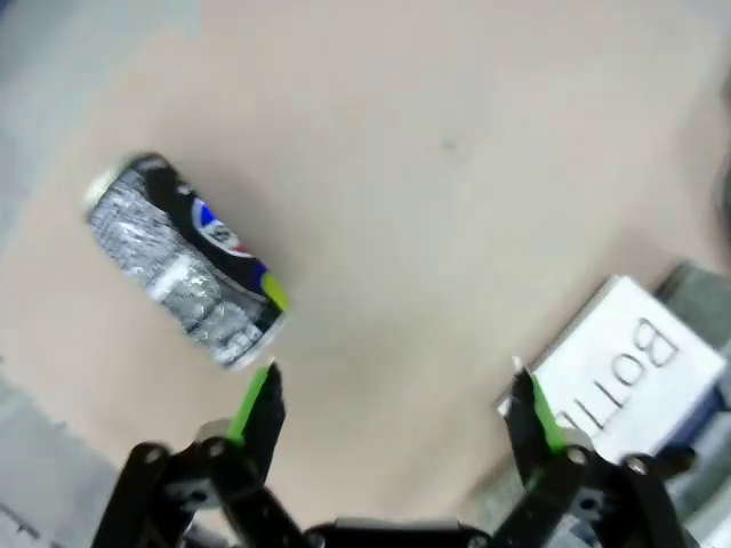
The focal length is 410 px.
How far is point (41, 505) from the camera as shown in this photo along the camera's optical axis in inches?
10.10

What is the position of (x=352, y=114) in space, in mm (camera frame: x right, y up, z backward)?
(-7, 90, -213)

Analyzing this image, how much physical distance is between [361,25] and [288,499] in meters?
0.315

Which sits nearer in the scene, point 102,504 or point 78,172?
point 78,172

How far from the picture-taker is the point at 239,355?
0.613ft

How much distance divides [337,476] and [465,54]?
0.940 feet

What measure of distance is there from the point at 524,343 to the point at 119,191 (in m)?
0.253

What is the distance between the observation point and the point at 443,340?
25.2cm

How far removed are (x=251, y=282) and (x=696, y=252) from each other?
340mm

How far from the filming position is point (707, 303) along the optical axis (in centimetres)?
22.2

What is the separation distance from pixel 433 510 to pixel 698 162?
35.5cm

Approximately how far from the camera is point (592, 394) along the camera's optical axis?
22.7 cm

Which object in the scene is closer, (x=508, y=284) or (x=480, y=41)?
(x=480, y=41)

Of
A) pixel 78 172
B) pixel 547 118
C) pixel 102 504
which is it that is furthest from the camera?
pixel 102 504

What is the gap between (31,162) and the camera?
0.190 meters

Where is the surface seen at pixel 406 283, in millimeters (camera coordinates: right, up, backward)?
(24, -2, -240)

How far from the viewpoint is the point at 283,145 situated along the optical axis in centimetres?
21.2

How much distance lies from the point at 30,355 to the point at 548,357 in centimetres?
36.0

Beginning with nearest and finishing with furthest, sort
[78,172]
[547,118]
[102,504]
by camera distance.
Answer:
[78,172] → [547,118] → [102,504]

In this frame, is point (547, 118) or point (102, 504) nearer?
point (547, 118)

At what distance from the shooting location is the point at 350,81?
208 millimetres

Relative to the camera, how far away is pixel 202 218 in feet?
0.642

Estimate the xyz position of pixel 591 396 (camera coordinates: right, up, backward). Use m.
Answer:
(0.142, -0.073, -0.227)
